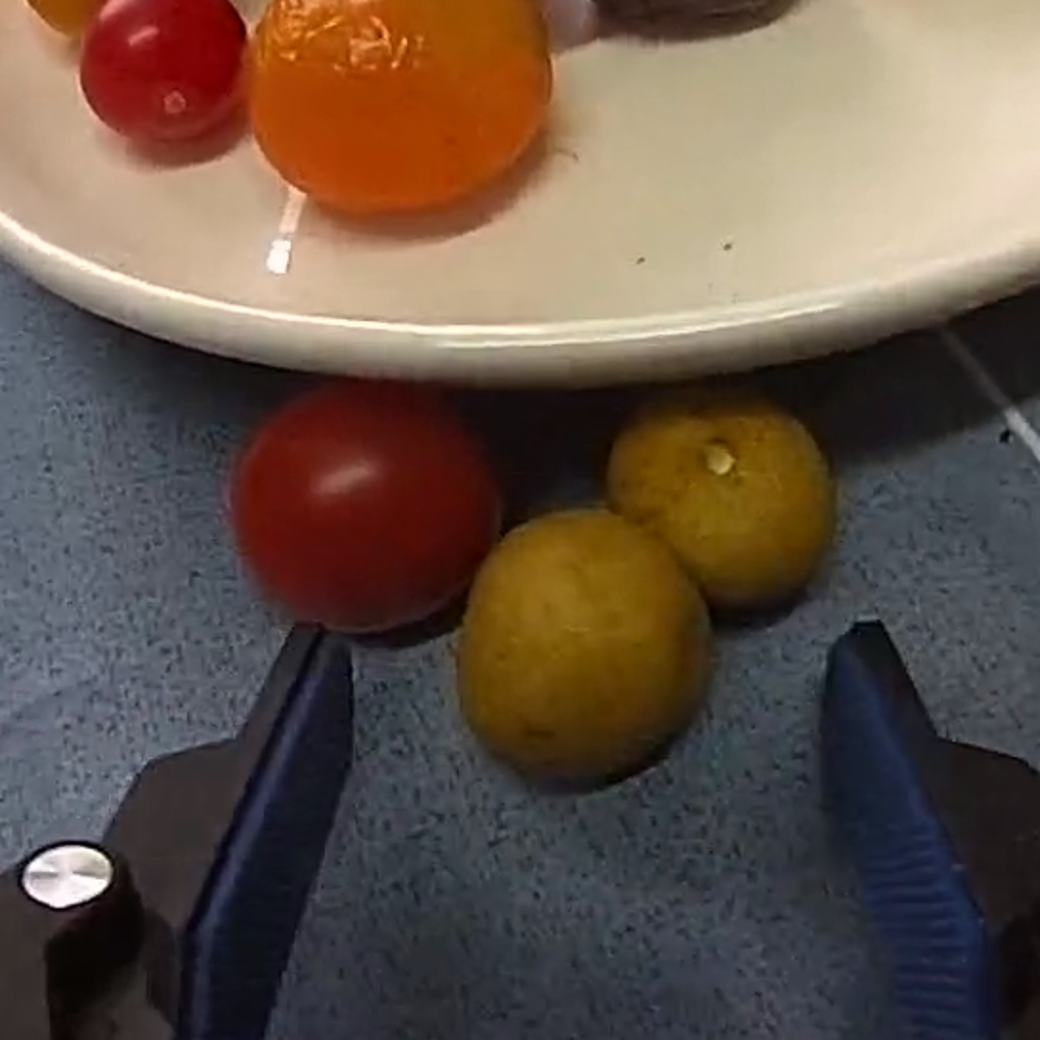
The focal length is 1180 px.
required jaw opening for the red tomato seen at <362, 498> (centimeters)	2.9
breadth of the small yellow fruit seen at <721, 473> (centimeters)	2.6
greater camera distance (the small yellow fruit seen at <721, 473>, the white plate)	white plate
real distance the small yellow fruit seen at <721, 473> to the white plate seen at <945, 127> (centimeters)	7.9
